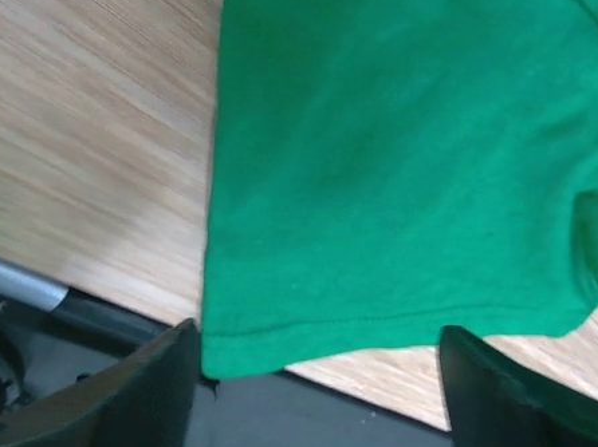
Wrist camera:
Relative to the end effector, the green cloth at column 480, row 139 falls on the right.
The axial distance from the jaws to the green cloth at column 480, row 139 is 5 centimetres.
